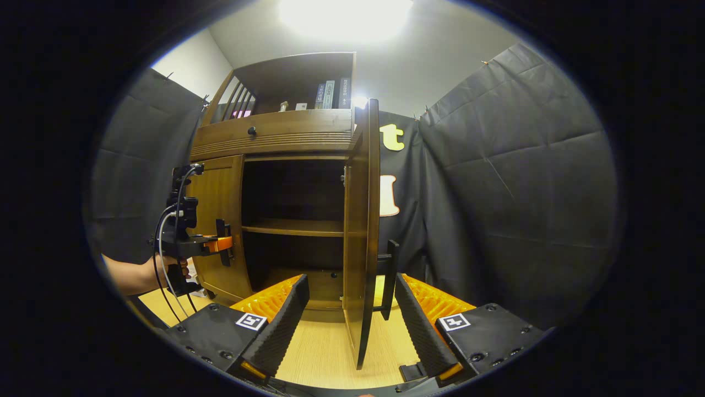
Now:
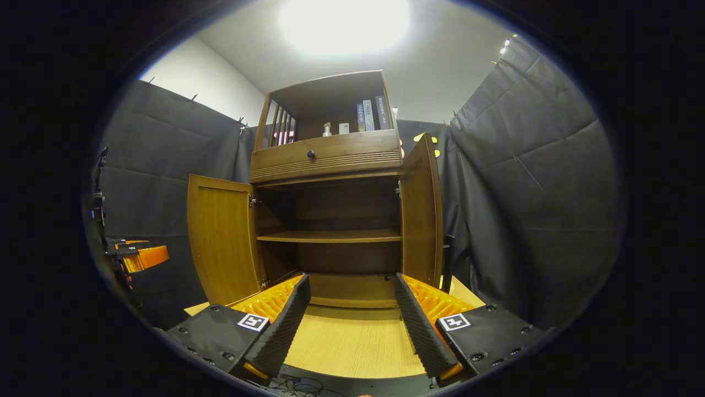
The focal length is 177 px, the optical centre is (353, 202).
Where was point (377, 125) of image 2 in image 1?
[335, 106]
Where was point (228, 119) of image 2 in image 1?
[194, 97]
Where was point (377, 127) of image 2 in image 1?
[334, 107]
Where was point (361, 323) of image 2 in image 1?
[302, 326]
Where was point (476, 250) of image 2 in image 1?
[433, 251]
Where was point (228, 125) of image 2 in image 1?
[193, 102]
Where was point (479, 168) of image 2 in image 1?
[444, 165]
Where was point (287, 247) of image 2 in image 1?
hidden
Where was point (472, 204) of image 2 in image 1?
[431, 202]
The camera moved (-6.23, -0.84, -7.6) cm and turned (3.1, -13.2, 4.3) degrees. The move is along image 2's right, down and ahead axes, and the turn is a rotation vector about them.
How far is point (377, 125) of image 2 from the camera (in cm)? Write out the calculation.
Match in image 1: (335, 106)
Lens distortion: too large to triangulate
Depth by eye ≈ 67.1 cm
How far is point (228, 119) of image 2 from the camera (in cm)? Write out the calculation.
Match in image 1: (194, 97)
Lens distortion: too large to triangulate
Depth by eye ≈ 109.7 cm
